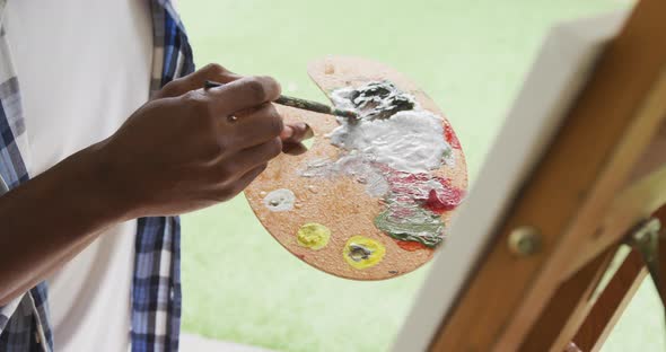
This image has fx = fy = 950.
Prompt: Guess how far the oval palette at 365,176 is from the lens. In centimetres, please. Return JSON.
Response: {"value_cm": 80.5}

Prompt: Check whether the oval palette at 365,176 measures more than 30 cm from side to side. Return JSON.
Response: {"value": false}

Prompt: Judging by the image, how wide do you think the wooden palette at 342,190 is (centimetres)? Return JSON.
Response: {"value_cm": 17.8}

Prompt: how wide would u say the paintbrush is
In centimetres, please. Return JSON.
Response: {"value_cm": 0.8}

Prompt: Estimate how far the wooden palette at 342,190 lies from the oval palette at 365,176 in the physical scene. In centimetres, please. Return JSON.
Response: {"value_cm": 2.6}

